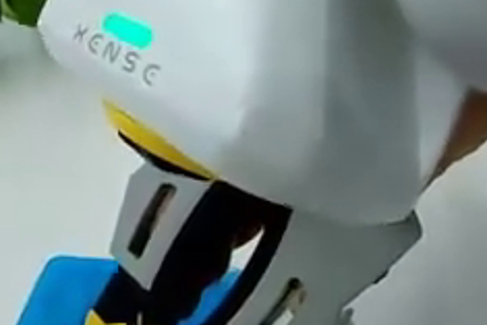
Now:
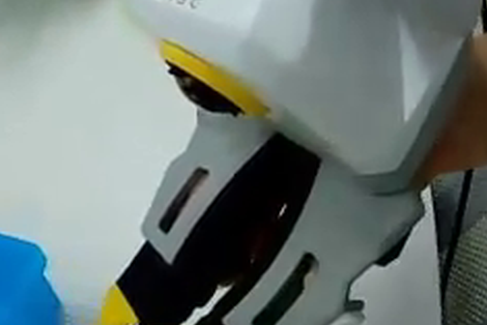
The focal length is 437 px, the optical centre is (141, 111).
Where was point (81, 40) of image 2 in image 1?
hidden
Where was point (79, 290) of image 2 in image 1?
hidden
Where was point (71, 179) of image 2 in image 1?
hidden
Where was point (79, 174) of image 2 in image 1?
hidden
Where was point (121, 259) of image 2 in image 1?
hidden
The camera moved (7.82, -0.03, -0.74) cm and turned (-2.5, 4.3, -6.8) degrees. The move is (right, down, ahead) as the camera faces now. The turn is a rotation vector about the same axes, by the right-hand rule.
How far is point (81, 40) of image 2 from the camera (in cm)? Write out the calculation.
In image 1: hidden, so can't triangulate
Depth ≈ 52.1 cm
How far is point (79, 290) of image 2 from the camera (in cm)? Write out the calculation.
In image 1: hidden, so can't triangulate
Depth ≈ 25.4 cm
